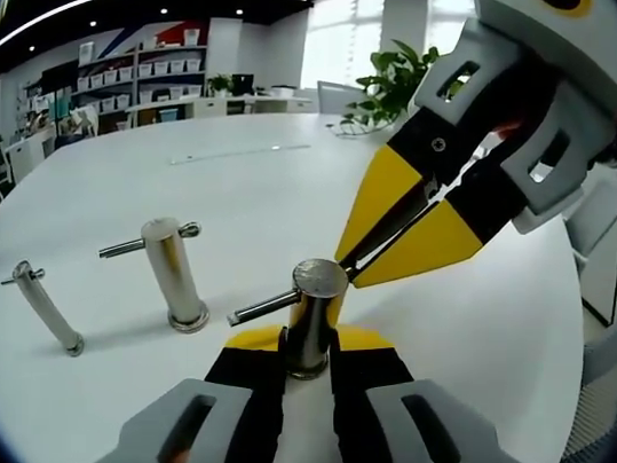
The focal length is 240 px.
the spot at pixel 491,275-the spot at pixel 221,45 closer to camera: the spot at pixel 491,275
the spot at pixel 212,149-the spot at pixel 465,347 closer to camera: the spot at pixel 465,347
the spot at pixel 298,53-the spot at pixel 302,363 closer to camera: the spot at pixel 302,363
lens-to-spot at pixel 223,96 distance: 2652 millimetres
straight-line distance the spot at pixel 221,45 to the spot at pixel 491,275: 5605 millimetres
